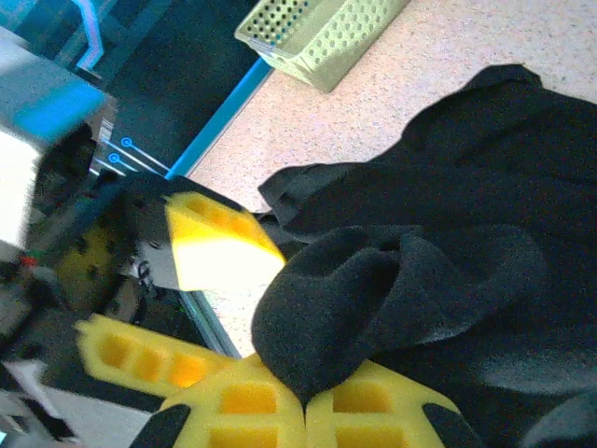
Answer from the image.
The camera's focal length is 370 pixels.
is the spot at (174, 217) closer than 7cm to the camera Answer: No.
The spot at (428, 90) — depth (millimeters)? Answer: 433mm.
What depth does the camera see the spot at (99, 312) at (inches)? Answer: 6.3in.
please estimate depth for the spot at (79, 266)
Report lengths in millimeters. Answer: 139mm.
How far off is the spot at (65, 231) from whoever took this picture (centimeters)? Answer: 14.2cm.
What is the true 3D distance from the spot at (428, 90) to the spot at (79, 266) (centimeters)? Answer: 41.8cm.
